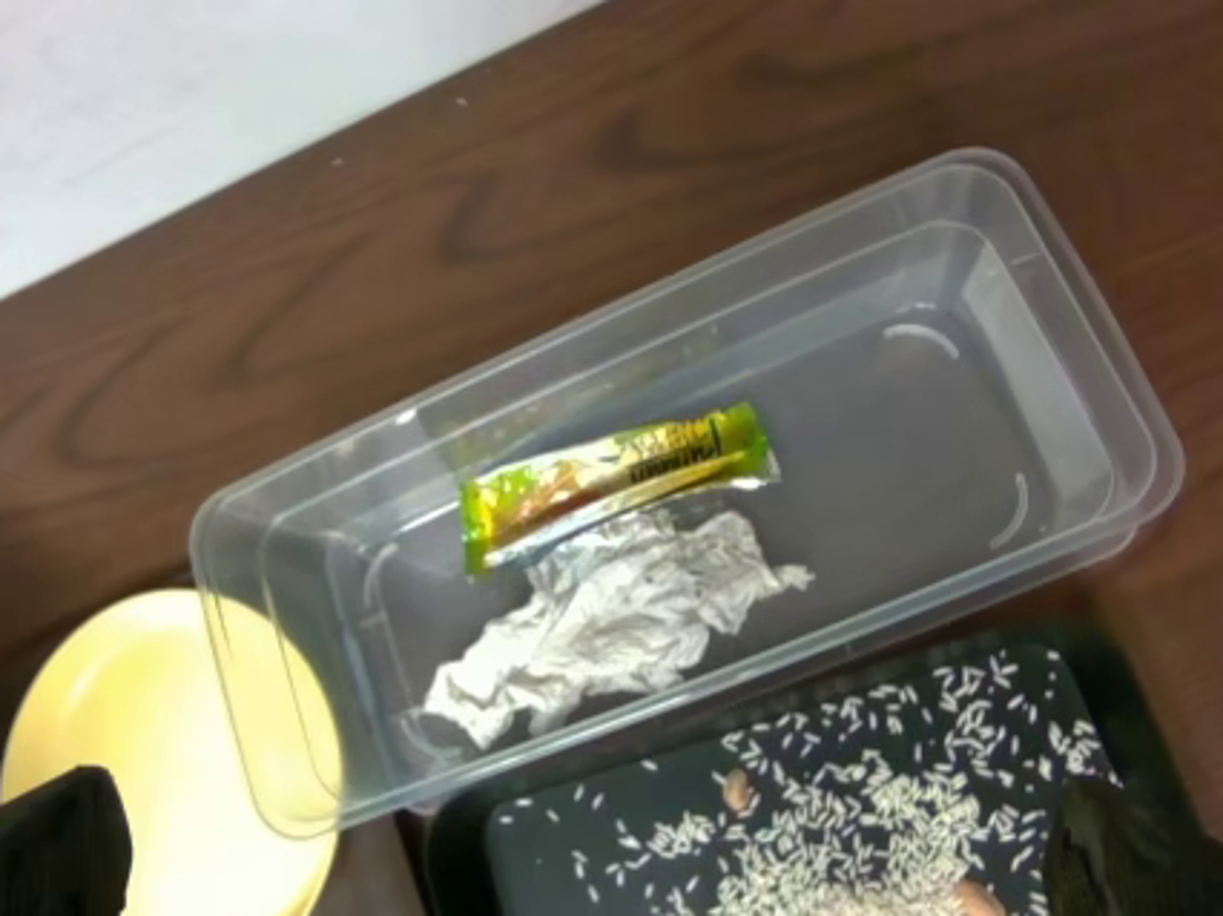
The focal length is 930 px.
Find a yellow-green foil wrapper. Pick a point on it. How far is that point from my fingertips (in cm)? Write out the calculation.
Where the fingertips would meet: at (572, 855), depth ≈ 9.5 cm
Yellow-green foil wrapper: at (555, 492), depth ≈ 39.4 cm
Ahead = object depth - fingertip depth = 39.4 - 9.5 = 29.9 cm
Right of the fingertips ≈ -0.8 cm
Down from the fingertips ≈ -4.3 cm
Distance = sqrt(ahead^2 + right^2 + down^2) = sqrt(29.9^2 + (-0.8)^2 + (-4.3)^2) = 30.2 cm
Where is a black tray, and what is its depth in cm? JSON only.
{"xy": [478, 842], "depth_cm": 40.4}
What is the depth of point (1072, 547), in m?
0.292
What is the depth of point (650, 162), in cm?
44.3
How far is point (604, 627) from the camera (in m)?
0.378
